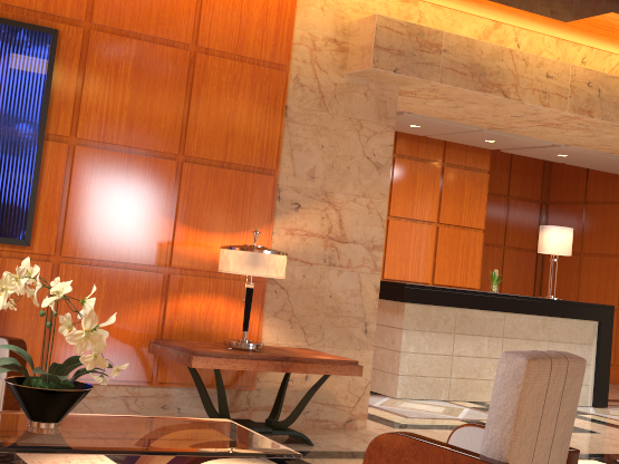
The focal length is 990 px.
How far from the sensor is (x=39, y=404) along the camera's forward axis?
3.63 meters

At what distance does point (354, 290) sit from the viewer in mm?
7823

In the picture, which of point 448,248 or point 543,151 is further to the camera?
point 448,248

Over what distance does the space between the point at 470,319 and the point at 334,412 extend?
3134 mm

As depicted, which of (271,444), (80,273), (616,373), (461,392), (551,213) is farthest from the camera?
(551,213)

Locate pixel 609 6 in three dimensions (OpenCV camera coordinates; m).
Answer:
(2.15, -1.62, 7.09)

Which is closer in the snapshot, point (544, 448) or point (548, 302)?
point (544, 448)

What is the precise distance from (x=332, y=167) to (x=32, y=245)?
7.97 ft

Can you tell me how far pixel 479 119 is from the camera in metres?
9.27

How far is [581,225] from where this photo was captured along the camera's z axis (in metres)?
15.5

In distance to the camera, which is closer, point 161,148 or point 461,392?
point 161,148

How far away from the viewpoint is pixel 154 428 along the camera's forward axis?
3940 millimetres

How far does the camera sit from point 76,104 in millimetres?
6610

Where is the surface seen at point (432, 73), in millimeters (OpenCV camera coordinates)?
(962, -1248, 7732)

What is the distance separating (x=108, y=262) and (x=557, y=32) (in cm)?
462

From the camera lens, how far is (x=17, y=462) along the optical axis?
17.4 feet

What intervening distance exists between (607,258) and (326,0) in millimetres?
8865

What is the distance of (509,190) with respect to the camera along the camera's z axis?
52.2 feet

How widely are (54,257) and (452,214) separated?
24.8ft

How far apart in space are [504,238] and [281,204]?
29.7 feet

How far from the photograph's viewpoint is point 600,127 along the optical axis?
904 centimetres

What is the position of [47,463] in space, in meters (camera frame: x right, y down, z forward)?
(-1.41, 1.24, 5.35)

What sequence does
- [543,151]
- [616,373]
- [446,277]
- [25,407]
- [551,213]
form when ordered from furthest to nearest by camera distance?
[551,213] → [616,373] → [446,277] → [543,151] → [25,407]
